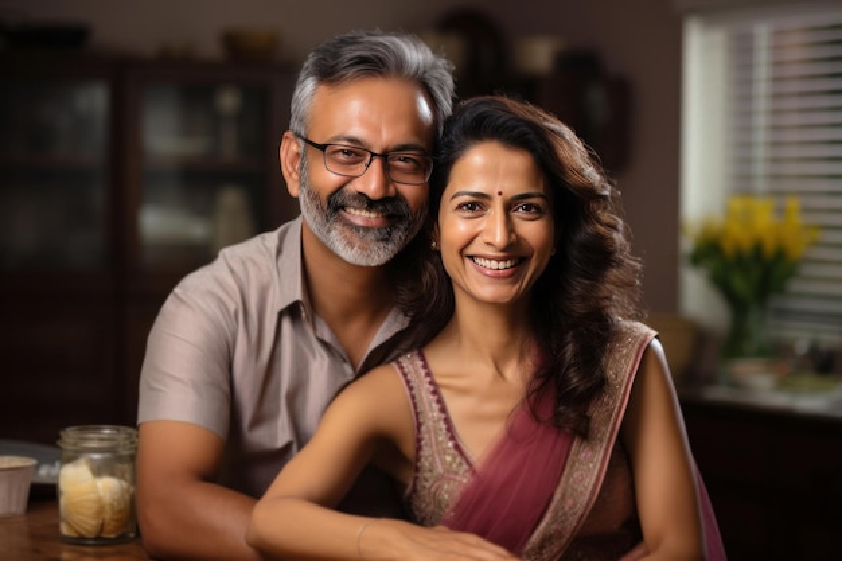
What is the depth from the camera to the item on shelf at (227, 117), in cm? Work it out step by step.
Edges: (228, 85), (228, 160)
Real span parallel to the image plane ≈ 30.2 cm
Span in the image = 160 - 85 = 75 px
Focal length ≈ 1370 px
Distance = focal length × real span / span in the image = 1370 × 30.2 / 75 = 551.7 cm
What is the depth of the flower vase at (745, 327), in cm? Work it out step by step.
Edges: (745, 305), (745, 356)
Real span parallel to the image plane ≈ 17.5 cm
Span in the image = 356 - 305 = 51 px
Distance = focal length × real span / span in the image = 1370 × 17.5 / 51 = 470.1 cm
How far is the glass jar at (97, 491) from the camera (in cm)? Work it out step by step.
Edges: (98, 424), (95, 543)
Real span parallel to the image plane ≈ 18.2 cm
Span in the image = √((98 - 95)² + (543 - 424)²) = 119 px
Distance = focal length × real span / span in the image = 1370 × 18.2 / 119 = 209.5 cm
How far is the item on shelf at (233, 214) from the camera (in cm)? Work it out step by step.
Edges: (230, 184), (233, 244)
Real span parallel to the image plane ≈ 24.1 cm
Span in the image = √((233 - 230)² + (244 - 184)²) = 60 px
Distance = focal length × real span / span in the image = 1370 × 24.1 / 60 = 550.3 cm
